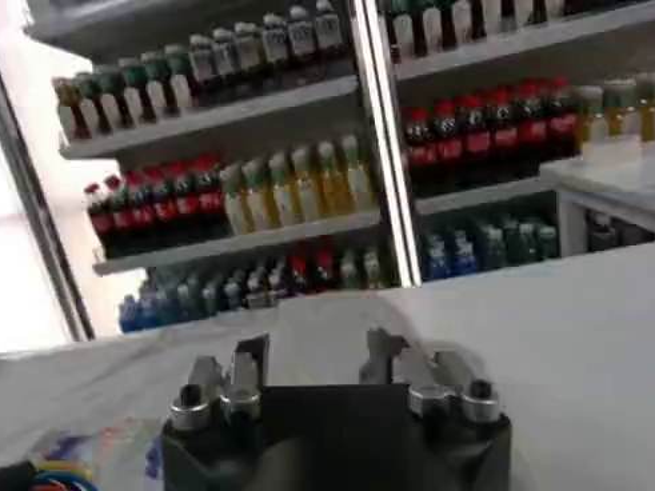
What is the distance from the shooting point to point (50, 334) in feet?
7.14

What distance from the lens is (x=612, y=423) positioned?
0.809ft

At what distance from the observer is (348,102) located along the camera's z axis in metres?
1.49

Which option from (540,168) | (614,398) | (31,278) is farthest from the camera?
(31,278)

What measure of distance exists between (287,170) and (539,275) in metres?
0.89

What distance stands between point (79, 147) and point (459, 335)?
1.29 m

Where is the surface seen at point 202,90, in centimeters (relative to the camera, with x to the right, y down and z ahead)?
(-35.8, -44.1, 124.9)

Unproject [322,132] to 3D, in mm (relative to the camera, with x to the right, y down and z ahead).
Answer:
(-20, -384, 1520)

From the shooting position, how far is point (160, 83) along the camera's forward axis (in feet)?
4.07

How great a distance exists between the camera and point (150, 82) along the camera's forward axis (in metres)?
1.24

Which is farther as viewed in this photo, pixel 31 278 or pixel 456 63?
pixel 31 278

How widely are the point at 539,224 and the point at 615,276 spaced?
88.8cm

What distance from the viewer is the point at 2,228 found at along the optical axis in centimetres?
205.6

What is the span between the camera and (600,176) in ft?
2.61

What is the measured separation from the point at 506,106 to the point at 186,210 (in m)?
0.91

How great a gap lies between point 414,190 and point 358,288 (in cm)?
31.7

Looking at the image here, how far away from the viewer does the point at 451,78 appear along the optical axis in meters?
1.41

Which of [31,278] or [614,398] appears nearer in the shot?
[614,398]

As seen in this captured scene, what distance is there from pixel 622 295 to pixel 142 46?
1.59 m

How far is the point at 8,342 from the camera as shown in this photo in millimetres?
2218

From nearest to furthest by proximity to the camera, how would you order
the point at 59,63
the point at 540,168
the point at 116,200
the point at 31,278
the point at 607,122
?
the point at 540,168
the point at 607,122
the point at 116,200
the point at 59,63
the point at 31,278

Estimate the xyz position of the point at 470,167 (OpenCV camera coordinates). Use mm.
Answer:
(384, -210, 1210)

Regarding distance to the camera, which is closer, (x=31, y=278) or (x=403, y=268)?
(x=403, y=268)
